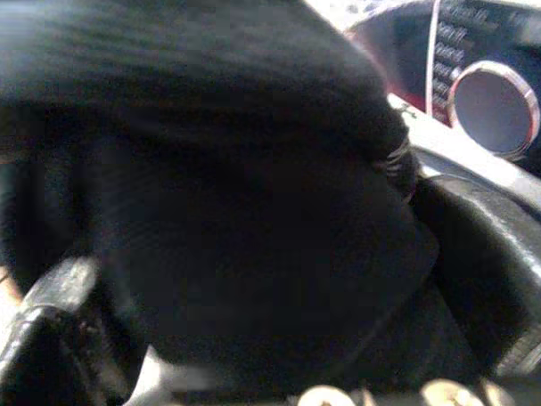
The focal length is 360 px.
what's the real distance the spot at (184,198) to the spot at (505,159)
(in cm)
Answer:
Just about 21.0 centimeters.
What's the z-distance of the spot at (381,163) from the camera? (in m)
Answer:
Maybe 0.068 meters.
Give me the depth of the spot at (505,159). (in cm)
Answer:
20.4 centimeters.
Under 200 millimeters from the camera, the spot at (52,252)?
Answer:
Yes
